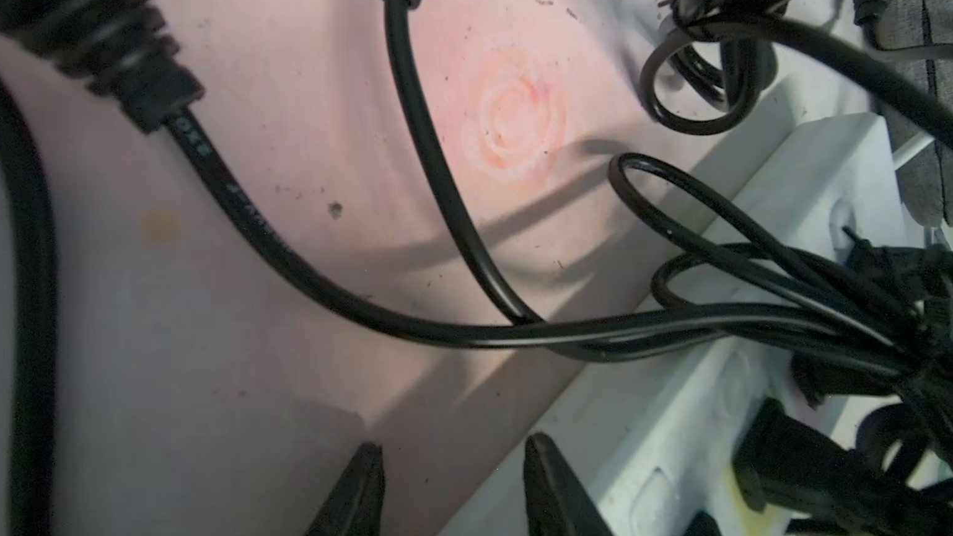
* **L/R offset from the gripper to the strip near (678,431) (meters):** right 0.057
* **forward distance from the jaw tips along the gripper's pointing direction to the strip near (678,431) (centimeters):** 0.9
